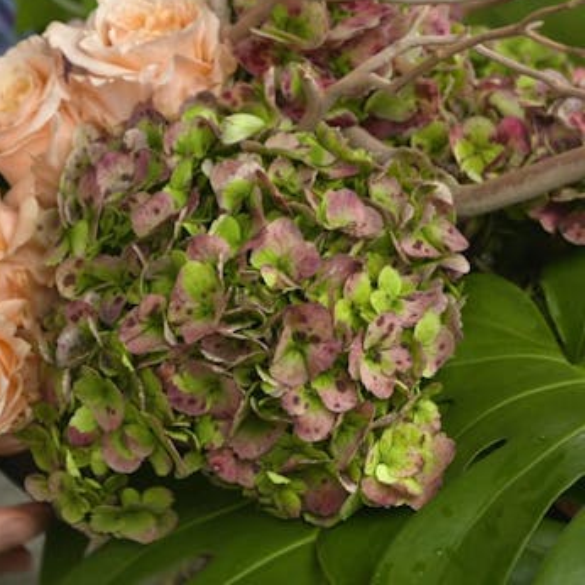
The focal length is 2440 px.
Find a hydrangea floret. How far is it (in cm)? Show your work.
Pixel: (247, 322)
Edges: (24, 433), (457, 230)
Size in the image = sqrt((457 - 24)^2 + (433 - 230)^2) = 478 px
Physical size ≈ 17.9 cm
Distance from the camera = focal length * physical size / size in the image = 2440 * 17.9 / 478 = 91.4 cm
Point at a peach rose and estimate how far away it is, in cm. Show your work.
Pixel: (21, 119)
Edges: (19, 43), (24, 196)
Size in the image = sqrt((24 - 19)^2 + (196 - 43)^2) = 153 px
Physical size ≈ 6.2 cm
Distance from the camera = focal length * physical size / size in the image = 2440 * 6.2 / 153 = 98.9 cm
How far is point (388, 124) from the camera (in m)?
0.980
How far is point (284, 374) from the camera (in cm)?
89.5
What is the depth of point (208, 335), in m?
0.901
